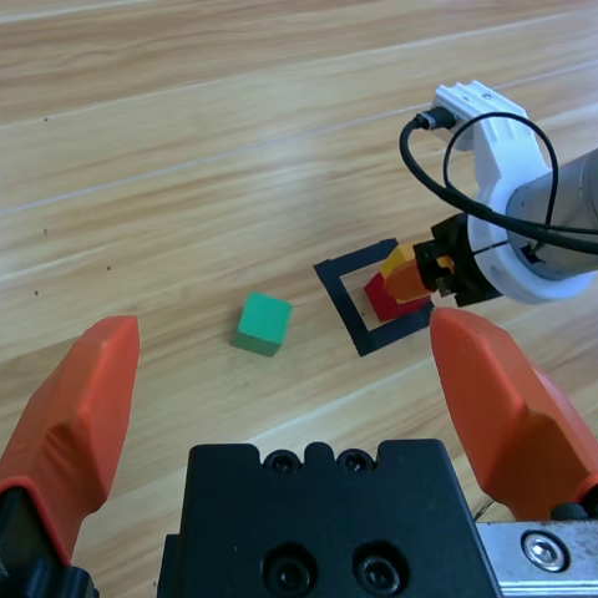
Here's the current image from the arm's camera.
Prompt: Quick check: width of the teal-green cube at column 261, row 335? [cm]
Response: 3.9 centimetres

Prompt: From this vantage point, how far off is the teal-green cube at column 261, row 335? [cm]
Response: 41.7 centimetres

